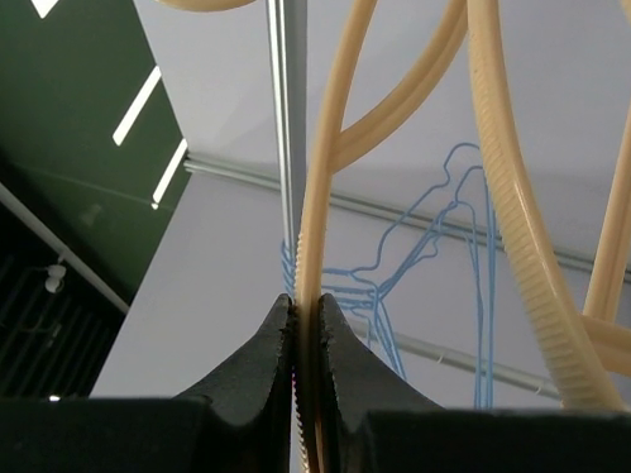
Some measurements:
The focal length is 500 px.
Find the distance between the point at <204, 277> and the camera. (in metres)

0.959 m

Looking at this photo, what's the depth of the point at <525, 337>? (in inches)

36.7 in

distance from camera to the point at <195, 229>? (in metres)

0.999 m

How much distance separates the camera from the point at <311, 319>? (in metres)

0.124 m

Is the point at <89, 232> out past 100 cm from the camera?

yep

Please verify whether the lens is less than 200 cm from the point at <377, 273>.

yep

